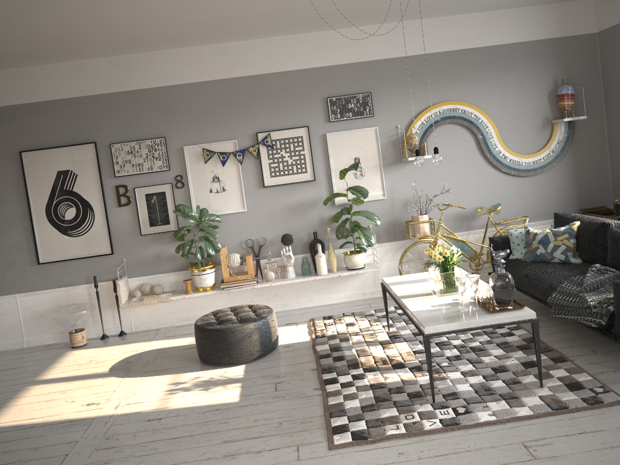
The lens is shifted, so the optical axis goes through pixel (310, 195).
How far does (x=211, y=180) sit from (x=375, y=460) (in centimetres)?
369

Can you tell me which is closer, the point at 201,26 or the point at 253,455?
the point at 253,455

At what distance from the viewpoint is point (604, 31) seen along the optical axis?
5867 mm

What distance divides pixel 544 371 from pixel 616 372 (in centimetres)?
44

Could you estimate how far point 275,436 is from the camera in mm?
3237

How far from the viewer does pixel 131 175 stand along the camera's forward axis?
5811 millimetres

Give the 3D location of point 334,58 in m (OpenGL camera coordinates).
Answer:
(0.27, 1.51, -5.87)

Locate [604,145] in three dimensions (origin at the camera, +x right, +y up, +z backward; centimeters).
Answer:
(335, 57, -609)

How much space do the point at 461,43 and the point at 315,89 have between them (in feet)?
5.56

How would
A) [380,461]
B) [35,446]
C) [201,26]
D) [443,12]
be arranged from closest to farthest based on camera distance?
[380,461]
[35,446]
[201,26]
[443,12]

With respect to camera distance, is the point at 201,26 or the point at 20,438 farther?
the point at 201,26

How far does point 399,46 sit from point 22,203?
4.45 m

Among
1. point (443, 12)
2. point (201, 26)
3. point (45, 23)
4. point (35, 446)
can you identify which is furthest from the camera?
point (443, 12)

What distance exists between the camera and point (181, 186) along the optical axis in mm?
5871

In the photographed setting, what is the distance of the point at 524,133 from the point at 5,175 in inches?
225

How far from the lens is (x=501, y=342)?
4.22 m

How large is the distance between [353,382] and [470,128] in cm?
334

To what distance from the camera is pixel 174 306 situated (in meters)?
5.95

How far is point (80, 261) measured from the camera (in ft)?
19.3

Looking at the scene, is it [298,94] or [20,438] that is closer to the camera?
[20,438]

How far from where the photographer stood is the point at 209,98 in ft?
19.1

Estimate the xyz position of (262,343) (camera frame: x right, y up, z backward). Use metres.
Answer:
(-0.40, -1.25, -4.54)

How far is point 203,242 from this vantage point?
19.4 feet
